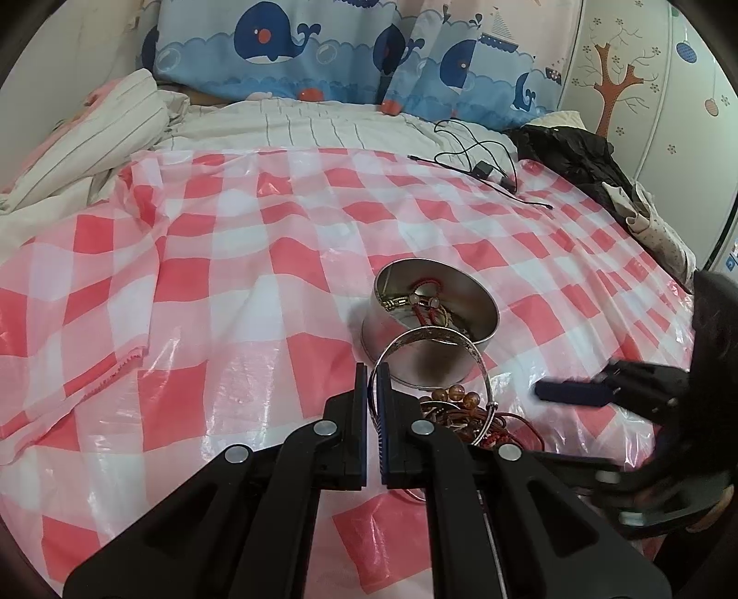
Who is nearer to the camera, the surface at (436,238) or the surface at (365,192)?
That would be the surface at (436,238).
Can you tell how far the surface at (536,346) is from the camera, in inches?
Roughly 9.2 inches from the viewpoint.
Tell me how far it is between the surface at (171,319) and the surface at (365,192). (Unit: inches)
Somewhere around 12.8 inches.
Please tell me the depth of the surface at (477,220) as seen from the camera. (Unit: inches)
About 15.5 inches.
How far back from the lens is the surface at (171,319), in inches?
Approximately 6.6 inches.
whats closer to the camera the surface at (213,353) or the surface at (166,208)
The surface at (213,353) is in front.
